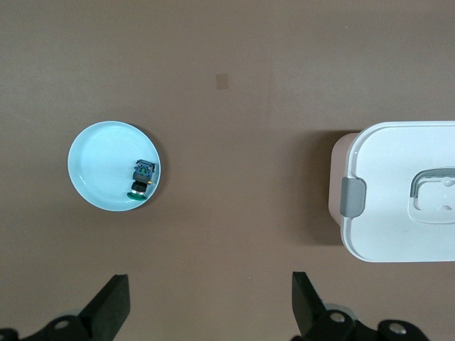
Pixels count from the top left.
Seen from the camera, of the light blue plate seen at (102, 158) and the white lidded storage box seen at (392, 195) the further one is the light blue plate.
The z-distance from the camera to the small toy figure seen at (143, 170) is 21.7 inches.
